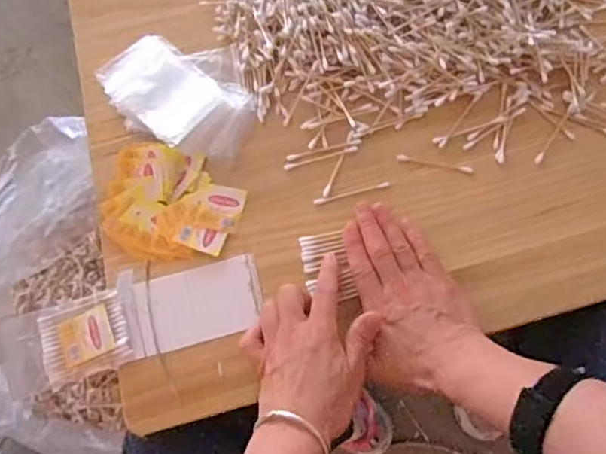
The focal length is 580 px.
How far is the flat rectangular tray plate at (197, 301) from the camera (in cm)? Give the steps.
Endpoints: (123, 316), (259, 285)
Actual span ≈ 11.5 cm
Span in the image = √((259 - 123)² + (316 - 285)²) = 139 px
Depth = focal length · actual span / span in the image = 580 · 11.5 / 139 = 48.0 cm
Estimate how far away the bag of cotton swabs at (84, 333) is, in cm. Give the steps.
Endpoints: (42, 352), (127, 324)
Actual span ≈ 7.2 cm
Span in the image = √((127 - 42)² + (352 - 324)²) = 89 px
Depth = focal length · actual span / span in the image = 580 · 7.2 / 89 = 46.9 cm
